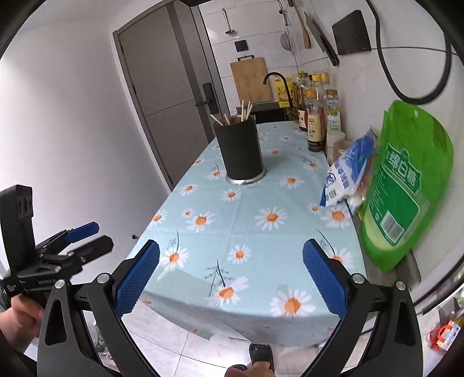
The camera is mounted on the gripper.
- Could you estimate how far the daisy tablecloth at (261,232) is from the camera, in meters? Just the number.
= 0.33
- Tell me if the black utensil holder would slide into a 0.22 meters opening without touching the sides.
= yes
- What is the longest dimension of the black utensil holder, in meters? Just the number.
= 0.19
